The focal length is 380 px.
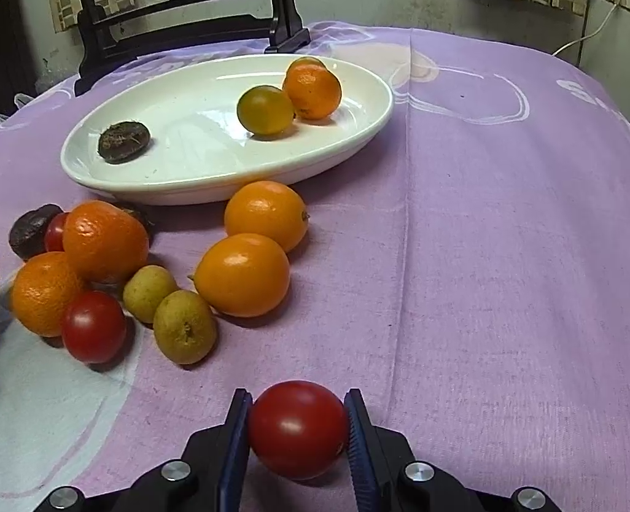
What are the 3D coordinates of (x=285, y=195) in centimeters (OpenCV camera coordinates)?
(-1.3, -2.8, 17.1)

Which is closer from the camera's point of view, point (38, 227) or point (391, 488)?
point (391, 488)

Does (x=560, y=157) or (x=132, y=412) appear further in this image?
(x=560, y=157)

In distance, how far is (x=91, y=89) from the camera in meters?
0.487

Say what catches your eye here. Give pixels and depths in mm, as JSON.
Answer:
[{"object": "red tomato", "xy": [298, 428], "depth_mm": 93}]

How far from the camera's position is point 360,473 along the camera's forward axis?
8.0cm

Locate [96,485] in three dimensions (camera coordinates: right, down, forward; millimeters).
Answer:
(-82, 83, 104)

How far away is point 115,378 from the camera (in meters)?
0.139

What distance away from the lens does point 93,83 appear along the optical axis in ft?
1.703

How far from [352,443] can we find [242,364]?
0.063 m

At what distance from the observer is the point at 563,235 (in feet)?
0.596

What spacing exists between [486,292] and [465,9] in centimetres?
104.6

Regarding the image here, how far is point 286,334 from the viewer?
0.152 m

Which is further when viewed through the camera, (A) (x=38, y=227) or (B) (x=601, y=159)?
(B) (x=601, y=159)

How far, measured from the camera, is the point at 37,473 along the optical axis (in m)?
0.104

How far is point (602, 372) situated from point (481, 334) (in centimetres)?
6.1

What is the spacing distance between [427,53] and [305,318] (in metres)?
0.406

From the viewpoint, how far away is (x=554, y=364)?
0.128 m
